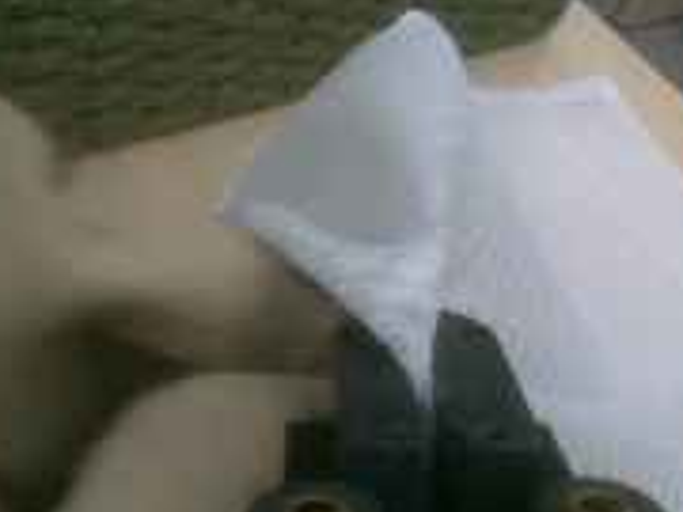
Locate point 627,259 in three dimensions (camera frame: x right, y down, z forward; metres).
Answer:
(0.136, 0.002, 0.393)

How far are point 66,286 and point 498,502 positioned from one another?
65mm

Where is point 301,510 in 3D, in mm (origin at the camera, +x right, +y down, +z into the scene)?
(-3, 22, 69)

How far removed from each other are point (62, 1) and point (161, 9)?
3.8 centimetres

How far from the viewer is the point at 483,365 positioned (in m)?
0.09

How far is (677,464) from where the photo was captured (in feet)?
1.07

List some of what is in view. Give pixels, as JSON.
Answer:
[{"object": "bag", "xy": [381, 164]}]

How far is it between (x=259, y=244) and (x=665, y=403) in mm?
275

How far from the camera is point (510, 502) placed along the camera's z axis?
0.07m

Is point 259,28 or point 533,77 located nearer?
point 259,28

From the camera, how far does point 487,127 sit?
42.5cm

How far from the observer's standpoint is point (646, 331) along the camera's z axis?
1.208 feet

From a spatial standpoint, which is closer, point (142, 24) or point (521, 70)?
point (142, 24)

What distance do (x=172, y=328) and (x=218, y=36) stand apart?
0.816 ft

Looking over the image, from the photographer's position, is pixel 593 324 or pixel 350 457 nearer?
pixel 350 457

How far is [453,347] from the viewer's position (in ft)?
0.31

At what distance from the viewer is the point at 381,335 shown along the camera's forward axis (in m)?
0.10

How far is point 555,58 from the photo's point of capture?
47.7cm
